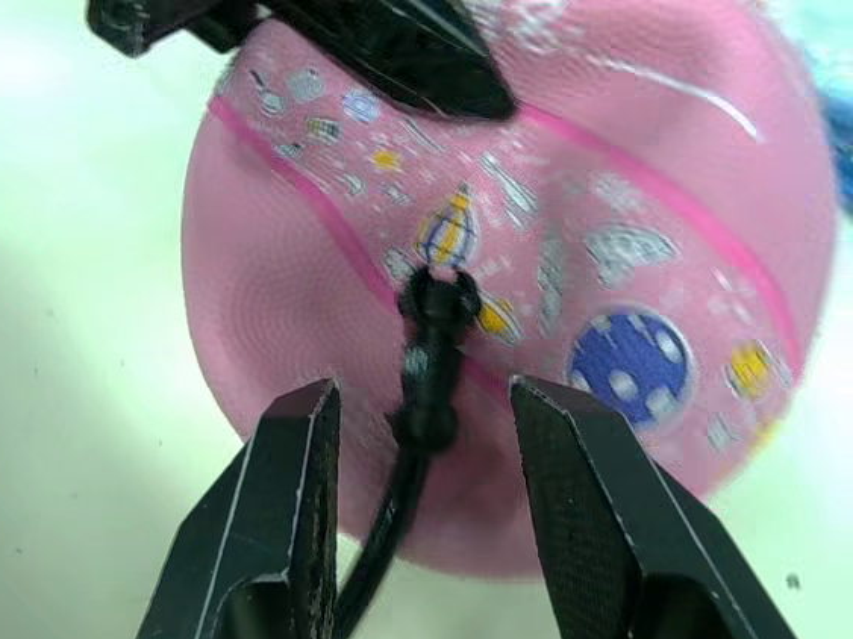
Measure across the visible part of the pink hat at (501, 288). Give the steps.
Physical span ≈ 14.5 cm
Edges: (187, 288), (823, 288)
Span in pixels = 823 − 187 = 636 px
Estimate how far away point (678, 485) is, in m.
0.067
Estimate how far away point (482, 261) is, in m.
0.140
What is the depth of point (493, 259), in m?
0.139
